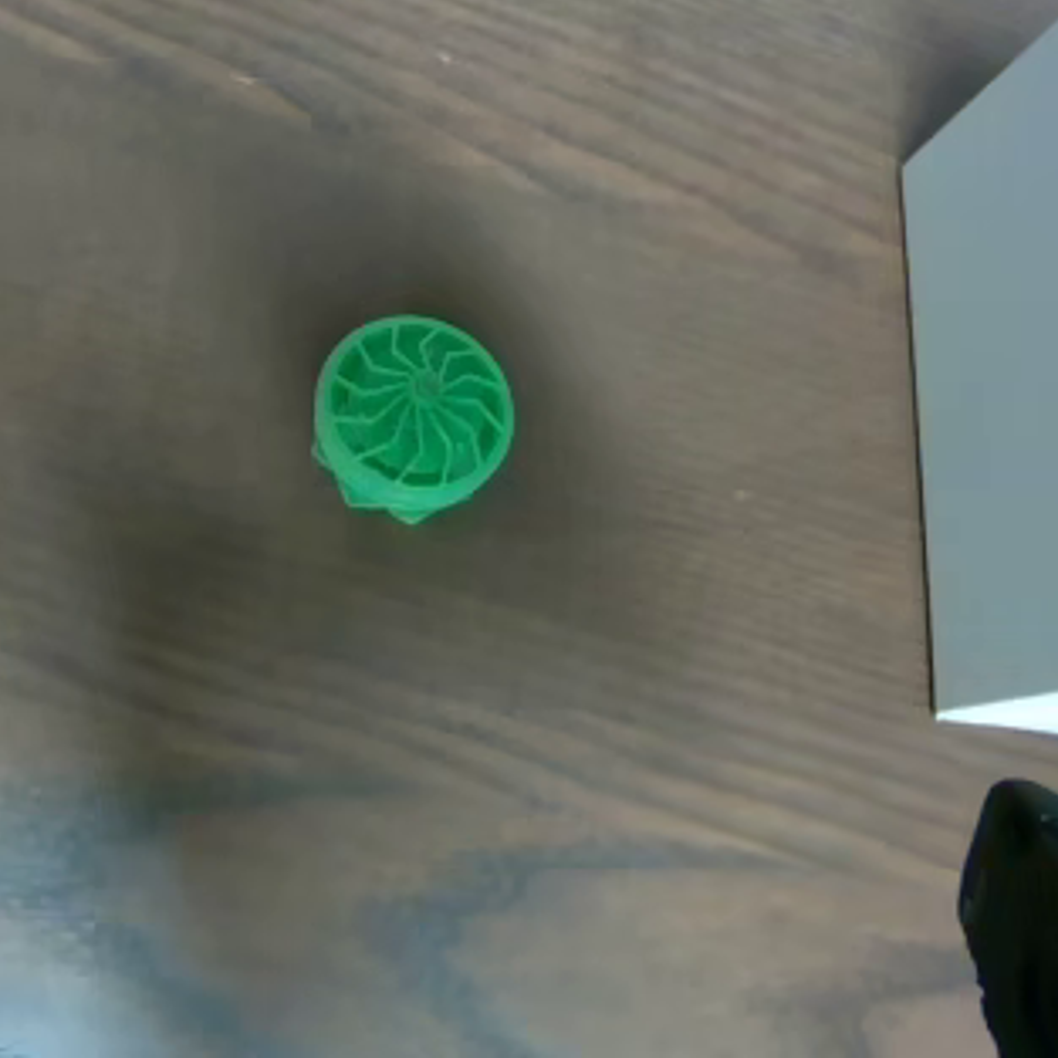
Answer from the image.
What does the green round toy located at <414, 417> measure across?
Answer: 5cm.
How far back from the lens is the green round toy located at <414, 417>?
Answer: 28cm.
